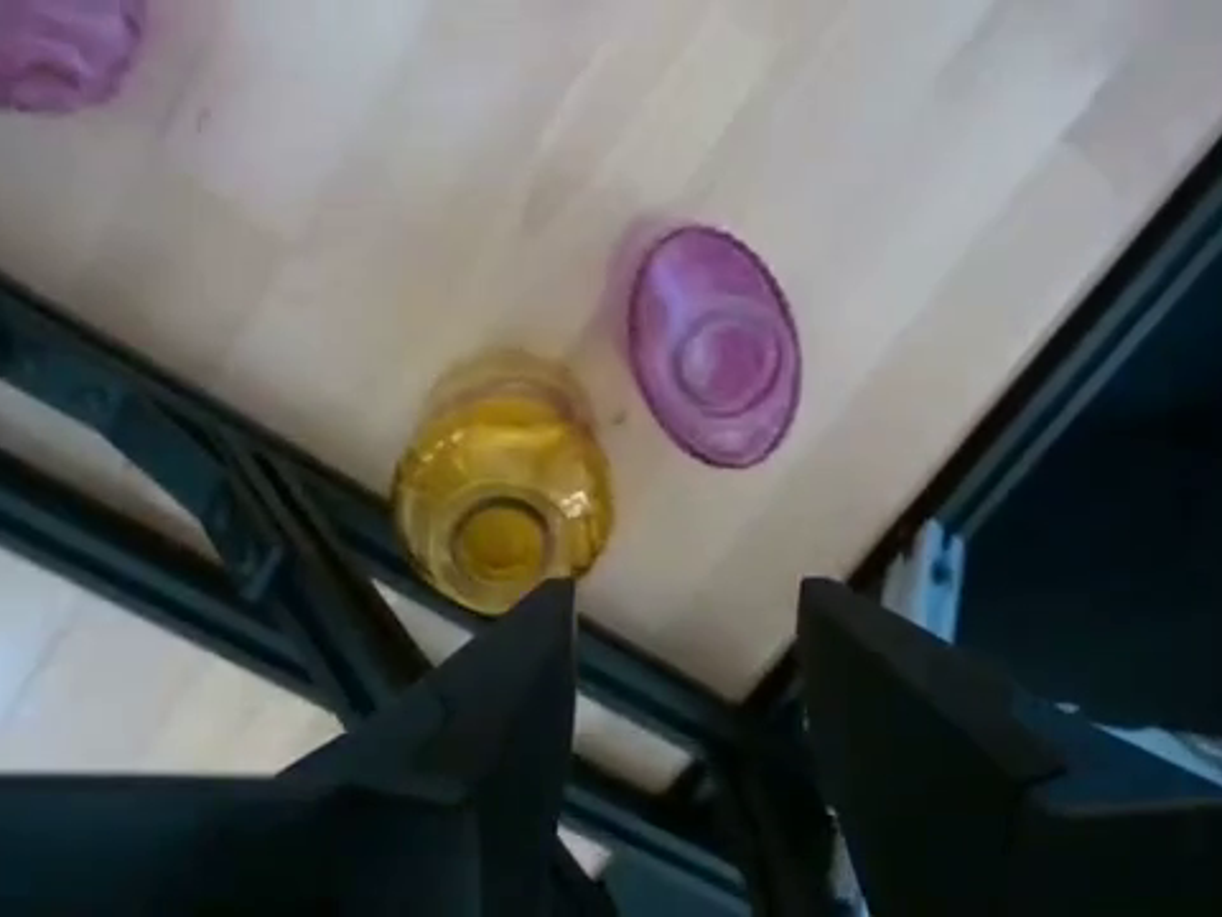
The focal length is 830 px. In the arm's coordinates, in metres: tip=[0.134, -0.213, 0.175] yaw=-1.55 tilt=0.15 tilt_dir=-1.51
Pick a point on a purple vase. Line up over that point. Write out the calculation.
Purple vase: pixel (3, 39)
Where the gripper would land: (556, 339)
Offset right in the image ≈ -0.141 m
Offset up in the image ≈ 0.088 m
Image right, in the arm's axes = (cos(yaw), sin(yaw)) = (cos(-1.55), sin(-1.55)) = (0.021, -1.000)
Image up, in the arm's axes = (-sin(yaw), cos(yaw)) = (1.000, 0.021)
Move = offset right × image right + offset up × image up = -0.141 × (0.021, -1.000) + 0.088 × (1.000, 0.021) = (0.085, 0.143) m
New position = tip + move = (0.134, -0.213) + (0.085, 0.143) = (0.219, -0.070) m
Distance to move = √(0.085² + 0.143²) = 0.166 m
Lined up before the move (within 0.02 m)? 0.166 ≥ 0.02, so no
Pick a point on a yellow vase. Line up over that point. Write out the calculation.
Yellow vase: pixel (502, 480)
Where the gripper would land: (556, 339)
Offset right in the image ≈ -0.022 m
Offset up in the image ≈ -0.018 m
Image right, in the arm's axes = (cos(yaw), sin(yaw)) = (cos(-1.55), sin(-1.55)) = (0.021, -1.000)
Image up, in the arm's axes = (-sin(yaw), cos(yaw)) = (1.000, 0.021)
Move = offset right × image right + offset up × image up = -0.022 × (0.021, -1.000) + (-0.018) × (1.000, 0.021) = (-0.018, 0.022) m
New position = tip + move = (0.134, -0.213) + (-0.018, 0.022) = (0.116, -0.191) m
Distance to move = √((-0.018)² + 0.022²) = 0.028 m
Lined up before the move (within 0.02 m)? 0.028 ≥ 0.02, so no
